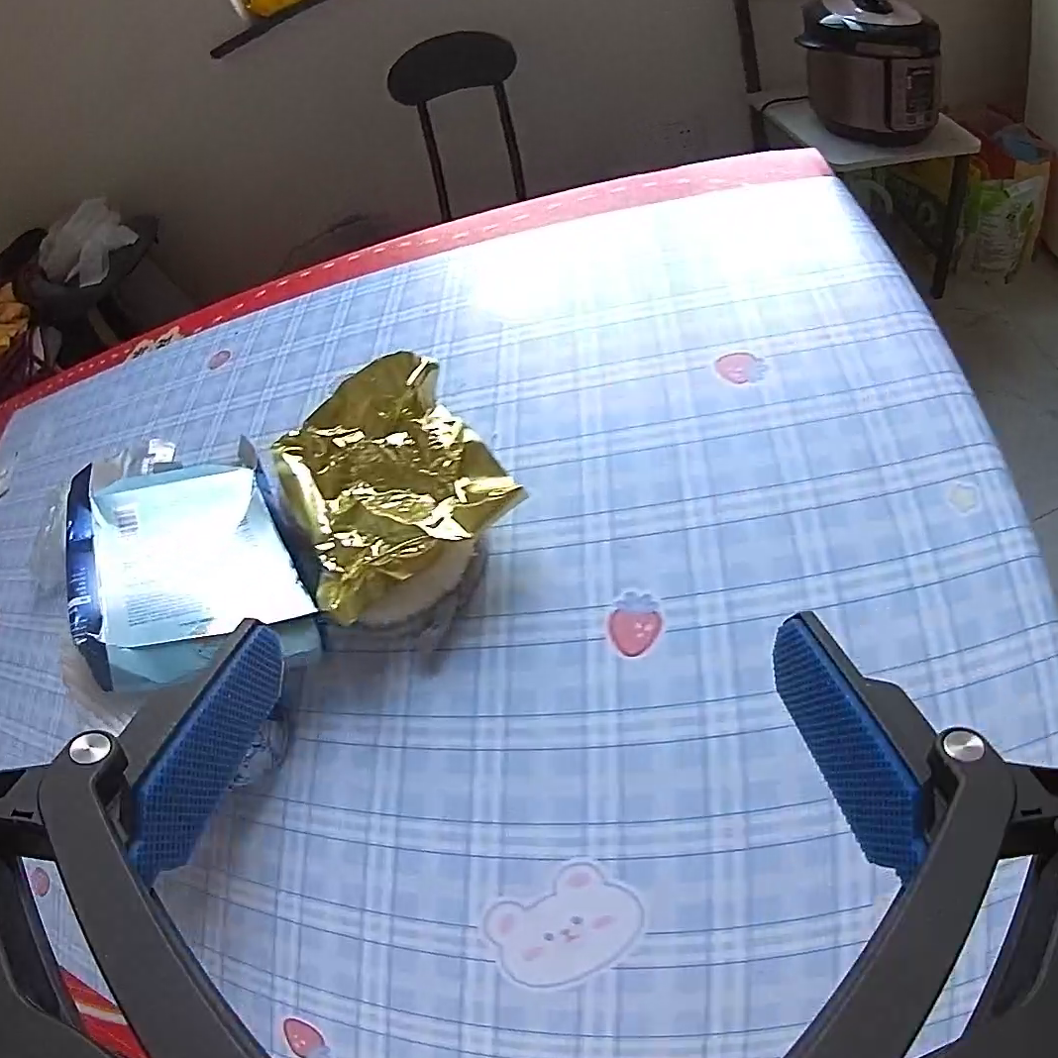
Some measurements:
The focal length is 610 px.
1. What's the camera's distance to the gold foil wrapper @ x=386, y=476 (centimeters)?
32.8
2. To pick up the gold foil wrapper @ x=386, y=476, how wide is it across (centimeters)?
10.5
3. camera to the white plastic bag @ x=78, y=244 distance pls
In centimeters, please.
94.5
